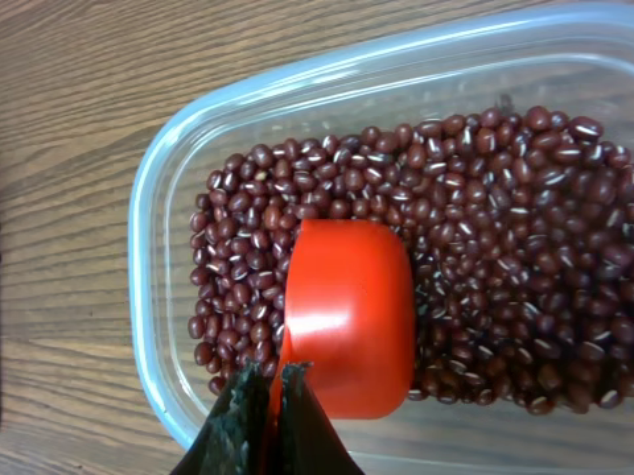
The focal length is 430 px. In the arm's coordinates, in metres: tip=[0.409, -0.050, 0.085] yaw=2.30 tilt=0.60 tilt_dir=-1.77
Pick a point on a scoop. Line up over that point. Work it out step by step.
Scoop: at (349, 288)
Spot straight below the gripper: (308, 369)
Gap right in the picture ≈ 0.009 m
Gap up in the picture ≈ 0.022 m
Picture right, in the arm's axes = (cos(yaw), sin(yaw)) = (cos(2.30), sin(2.30)) = (-0.666, 0.746)
Picture up, in the arm's axes = (-sin(yaw), cos(yaw)) = (-0.746, -0.666)
Move = gap right × picture right + gap up × picture up = 0.009 × (-0.666, 0.746) + 0.022 × (-0.746, -0.666) = (-0.022, -0.008) m
Target = tip + move = (0.409, -0.050) + (-0.022, -0.008) = (0.387, -0.058) m
Length of the move = √((-0.022)² + (-0.008)²) = 0.023 m
Lined up before the move (within 0.02 m)? 0.023 ≥ 0.02, so no
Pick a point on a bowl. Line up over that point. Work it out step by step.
Bowl: at (592, 81)
Spot straight below the gripper: (308, 369)
Gap right in the picture ≈ 0.081 m
Gap up in the picture ≈ 0.092 m
Picture right, in the arm's axes = (cos(yaw), sin(yaw)) = (cos(2.30), sin(2.30)) = (-0.666, 0.746)
Picture up, in the arm's axes = (-sin(yaw), cos(yaw)) = (-0.746, -0.666)
Move = gap right × picture right + gap up × picture up = 0.081 × (-0.666, 0.746) + 0.092 × (-0.746, -0.666) = (-0.123, -0.001) m
Target = tip + move = (0.409, -0.050) + (-0.123, -0.001) = (0.286, -0.051) m
Length of the move = √((-0.123)² + (-0.001)²) = 0.123 m
Lined up before the move (within 0.02 m)? 0.123 ≥ 0.02, so no
